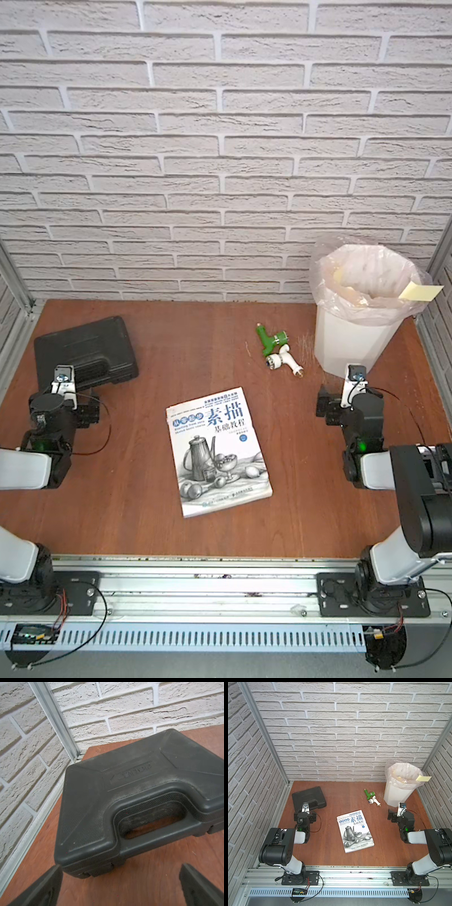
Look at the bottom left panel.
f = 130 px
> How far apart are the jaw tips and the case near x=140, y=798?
About 0.083 m.
